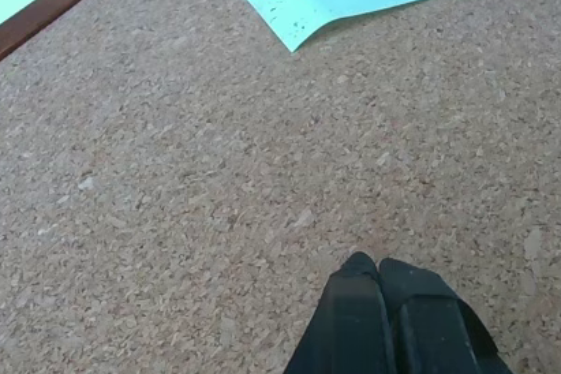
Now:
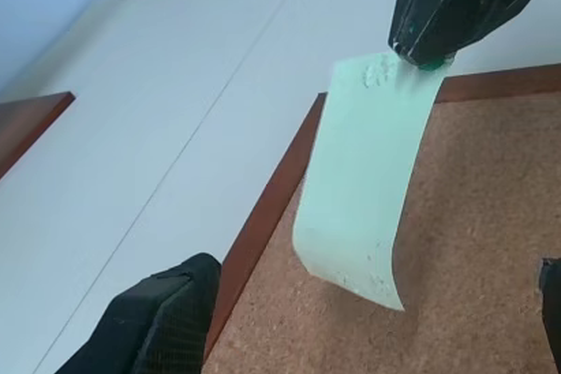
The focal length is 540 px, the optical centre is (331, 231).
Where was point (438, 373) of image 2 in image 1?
[177, 141]
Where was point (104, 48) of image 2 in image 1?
out of view
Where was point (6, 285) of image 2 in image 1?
out of view
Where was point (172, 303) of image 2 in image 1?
on the gripper
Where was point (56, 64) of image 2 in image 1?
out of view
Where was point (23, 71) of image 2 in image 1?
out of view
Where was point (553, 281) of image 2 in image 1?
on the gripper
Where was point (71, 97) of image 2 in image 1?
out of view
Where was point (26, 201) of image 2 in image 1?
out of view
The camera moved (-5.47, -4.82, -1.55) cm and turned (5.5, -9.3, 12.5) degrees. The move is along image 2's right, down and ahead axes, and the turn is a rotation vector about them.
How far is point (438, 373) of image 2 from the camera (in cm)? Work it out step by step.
Match in image 1: (177, 141)
Lens distortion: small
Without the rotation = (177, 141) rotated by (-5.5, 9.3, -12.5) degrees = (259, 220)
Shift in x = 259 - 438 = -179 px
Pixels from centre = 259 - 331 = -72 px
Depth = (focal length * move right - pixels from centre * move ahead) / shift = (540 * (-5.47) - (-72) * (-1.55)) / (-179) = (-2953.8 - 111.6) / (-179) = -3065.4 / (-179) = 17.1 cm
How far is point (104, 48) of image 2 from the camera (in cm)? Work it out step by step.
Match in image 1: out of view, so can't triangulate
Depth: about 58.5 cm
